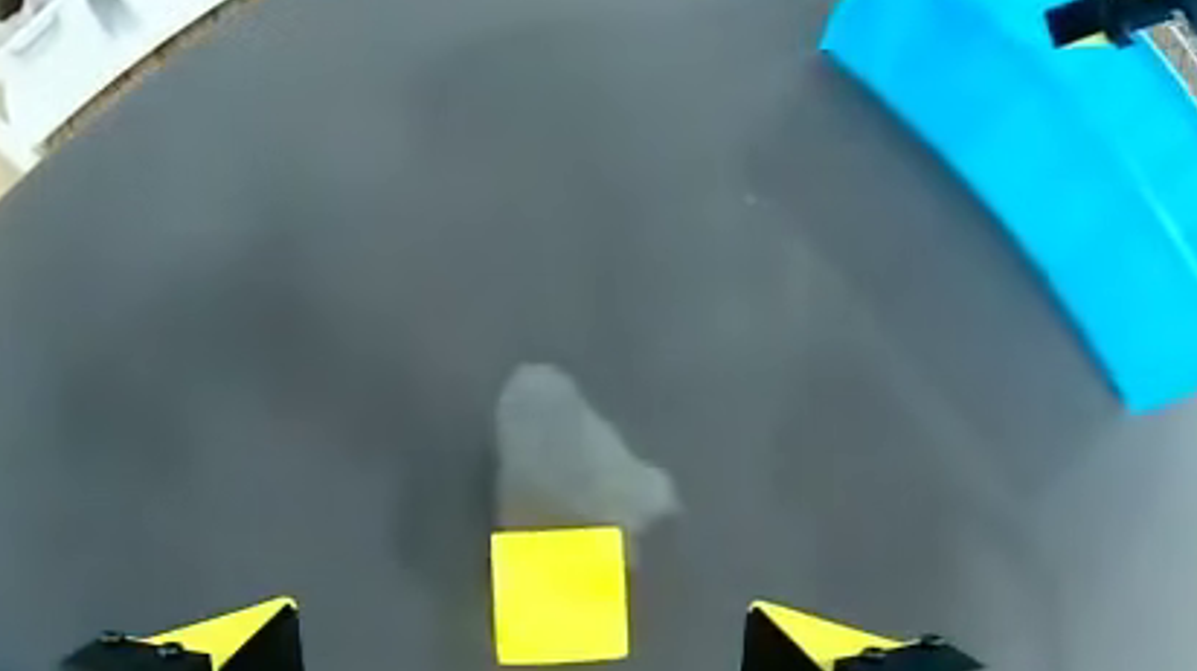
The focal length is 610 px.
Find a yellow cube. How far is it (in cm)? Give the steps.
Position in the image: (559, 579)
Edge pixels: (495, 599), (626, 593)
Span in the image = √((626 − 495)² + (599 − 593)²) = 131 px
Real span ≈ 2.9 cm
Distance = focal length × real span ÷ span in the image = 610 × 2.9 ÷ 131 = 13.5 cm
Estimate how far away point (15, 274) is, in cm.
19.2
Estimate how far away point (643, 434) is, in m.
0.174
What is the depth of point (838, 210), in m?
0.195
